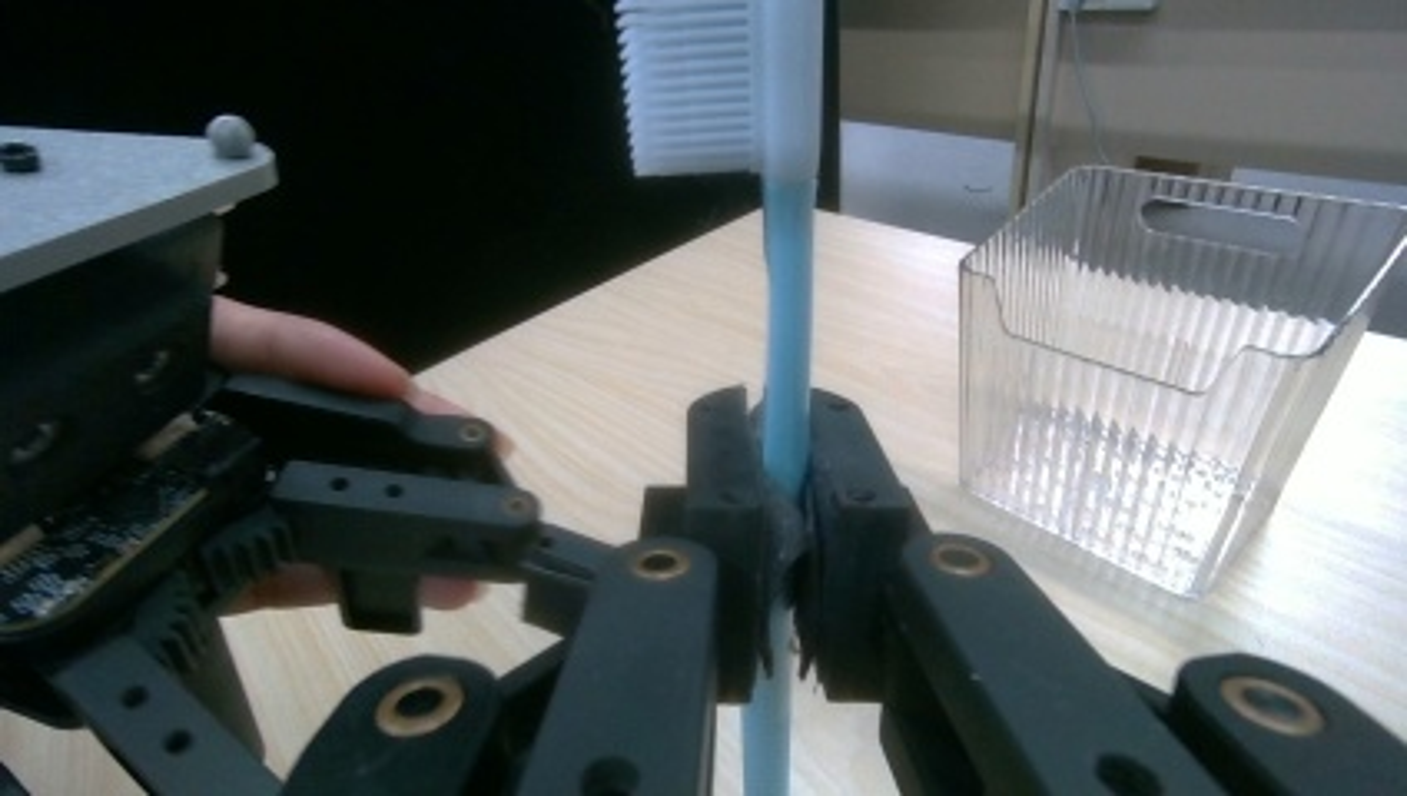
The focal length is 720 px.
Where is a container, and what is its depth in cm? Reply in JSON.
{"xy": [1169, 293], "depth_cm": 28.9}
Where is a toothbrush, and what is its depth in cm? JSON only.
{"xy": [721, 58], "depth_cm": 7.4}
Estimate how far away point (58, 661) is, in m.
0.104
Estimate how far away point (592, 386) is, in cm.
42.3
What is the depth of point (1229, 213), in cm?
26.1
